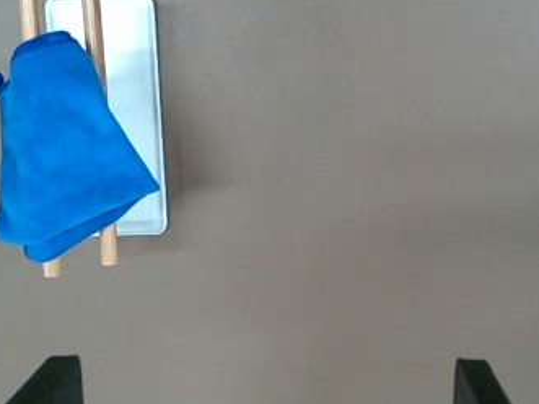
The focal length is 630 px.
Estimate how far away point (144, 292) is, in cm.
66.7
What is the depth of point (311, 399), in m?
0.687
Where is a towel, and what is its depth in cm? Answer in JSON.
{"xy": [72, 175], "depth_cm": 50.5}
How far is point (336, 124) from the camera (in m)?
0.646
